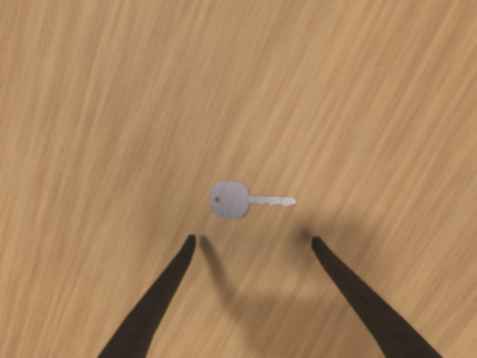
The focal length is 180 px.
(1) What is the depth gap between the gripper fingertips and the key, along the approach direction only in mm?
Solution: Estimated 11 mm.
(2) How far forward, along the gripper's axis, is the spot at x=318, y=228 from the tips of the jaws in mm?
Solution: The spot at x=318, y=228: 8 mm.
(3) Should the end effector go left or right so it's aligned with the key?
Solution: From what I can see, left.
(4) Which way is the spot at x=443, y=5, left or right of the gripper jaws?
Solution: Right for the spot at x=443, y=5.
